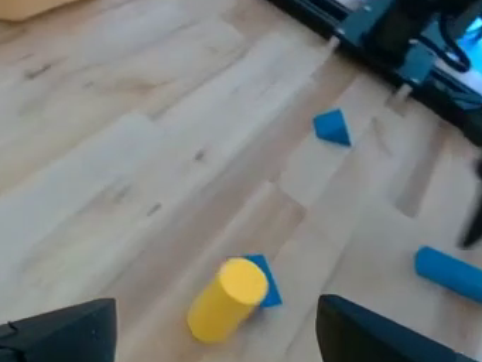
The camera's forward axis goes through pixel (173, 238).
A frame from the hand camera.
Taking the camera as the origin, where is the yellow cylinder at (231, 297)? Express it as x, y, z in centimetres along x right, y down, z forward. Answer: (3.2, 3.3, 25.8)
